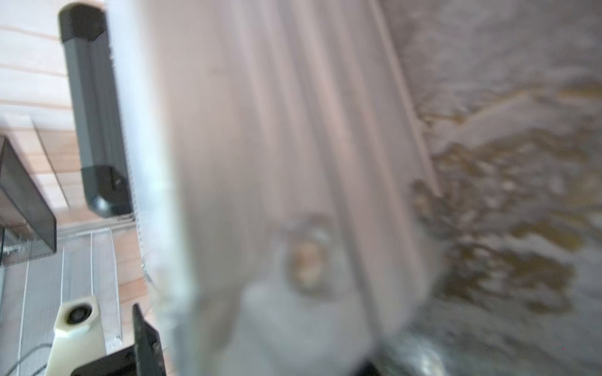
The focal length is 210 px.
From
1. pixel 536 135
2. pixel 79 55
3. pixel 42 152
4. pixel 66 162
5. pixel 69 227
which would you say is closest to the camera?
pixel 536 135

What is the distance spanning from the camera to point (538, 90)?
43 mm

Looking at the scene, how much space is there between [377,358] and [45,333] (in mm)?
873

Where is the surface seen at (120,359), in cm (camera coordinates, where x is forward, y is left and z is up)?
(21.0, 16.8, -16.1)

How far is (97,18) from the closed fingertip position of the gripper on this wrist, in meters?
0.324

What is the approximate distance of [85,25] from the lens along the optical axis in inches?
8.56

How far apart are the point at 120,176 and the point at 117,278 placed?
681 mm

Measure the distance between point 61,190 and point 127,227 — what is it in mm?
233

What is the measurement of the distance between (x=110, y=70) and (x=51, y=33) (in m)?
0.316

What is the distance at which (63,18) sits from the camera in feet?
0.704

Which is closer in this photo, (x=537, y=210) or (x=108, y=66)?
(x=537, y=210)

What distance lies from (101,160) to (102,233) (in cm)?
71.3

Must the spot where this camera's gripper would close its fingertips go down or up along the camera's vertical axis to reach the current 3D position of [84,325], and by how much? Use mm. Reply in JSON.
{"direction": "down", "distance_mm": 90}

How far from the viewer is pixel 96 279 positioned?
25.85 inches

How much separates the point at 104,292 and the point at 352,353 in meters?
0.879

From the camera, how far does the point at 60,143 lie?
1.726 feet

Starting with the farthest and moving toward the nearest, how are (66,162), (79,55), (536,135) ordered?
(66,162) → (79,55) → (536,135)

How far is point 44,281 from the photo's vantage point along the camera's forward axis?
59.9 centimetres

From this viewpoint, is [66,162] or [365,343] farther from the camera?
[66,162]

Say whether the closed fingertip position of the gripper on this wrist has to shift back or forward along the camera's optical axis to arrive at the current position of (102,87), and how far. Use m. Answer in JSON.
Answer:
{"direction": "forward", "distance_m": 0.124}

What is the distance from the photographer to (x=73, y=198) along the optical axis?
2.187ft

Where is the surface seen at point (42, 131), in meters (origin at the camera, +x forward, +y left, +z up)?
(0.489, 0.574, 0.117)

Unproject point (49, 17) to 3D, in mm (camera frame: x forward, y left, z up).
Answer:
(363, 415, 272)

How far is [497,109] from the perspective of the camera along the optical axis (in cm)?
4.7

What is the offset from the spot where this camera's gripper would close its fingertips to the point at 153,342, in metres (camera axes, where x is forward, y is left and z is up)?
(0.099, 0.126, -0.084)

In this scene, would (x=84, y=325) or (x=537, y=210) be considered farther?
(x=84, y=325)

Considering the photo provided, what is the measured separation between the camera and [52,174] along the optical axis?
57.8cm
